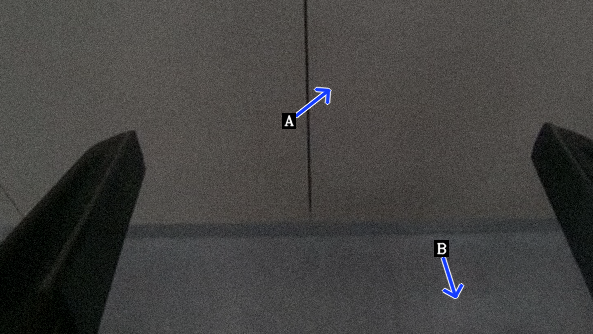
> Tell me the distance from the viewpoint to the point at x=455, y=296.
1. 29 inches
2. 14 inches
1.
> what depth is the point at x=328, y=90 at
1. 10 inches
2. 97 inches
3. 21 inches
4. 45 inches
3.
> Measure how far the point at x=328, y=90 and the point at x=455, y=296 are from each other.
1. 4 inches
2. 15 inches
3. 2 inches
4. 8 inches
2.
